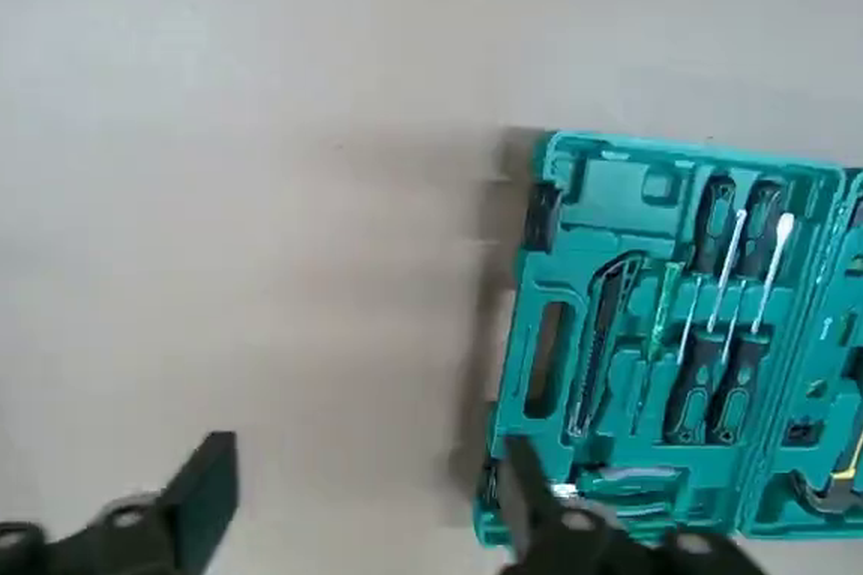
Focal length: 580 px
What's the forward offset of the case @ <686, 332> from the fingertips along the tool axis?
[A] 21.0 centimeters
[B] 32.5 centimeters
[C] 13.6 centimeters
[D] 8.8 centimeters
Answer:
B
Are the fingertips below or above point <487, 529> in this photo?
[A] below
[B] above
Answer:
B
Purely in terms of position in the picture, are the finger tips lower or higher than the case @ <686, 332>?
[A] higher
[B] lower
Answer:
B
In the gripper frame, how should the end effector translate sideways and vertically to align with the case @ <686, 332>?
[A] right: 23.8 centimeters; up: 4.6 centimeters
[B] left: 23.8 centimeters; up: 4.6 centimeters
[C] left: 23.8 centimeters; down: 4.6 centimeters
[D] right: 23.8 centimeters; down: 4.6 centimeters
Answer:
D
